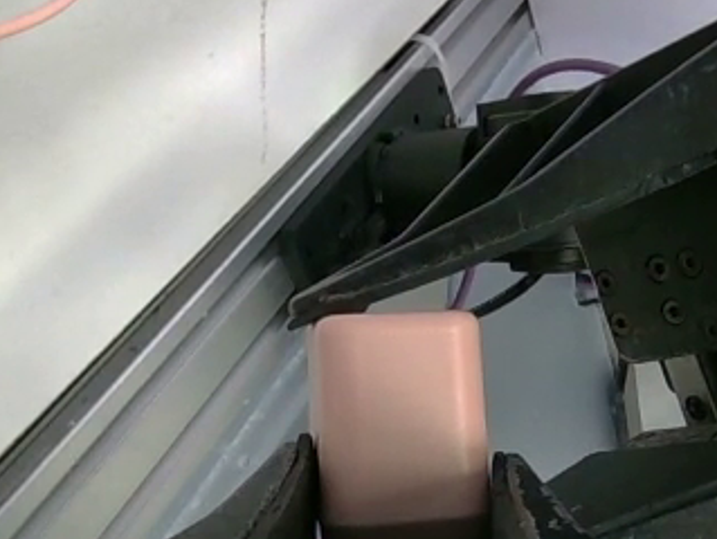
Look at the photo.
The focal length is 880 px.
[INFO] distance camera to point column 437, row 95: 0.566 metres
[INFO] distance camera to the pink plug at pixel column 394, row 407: 0.132 metres
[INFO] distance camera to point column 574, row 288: 0.800 metres
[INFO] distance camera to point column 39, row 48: 0.333 metres
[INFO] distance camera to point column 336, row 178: 0.465 metres
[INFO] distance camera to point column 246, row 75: 0.428 metres
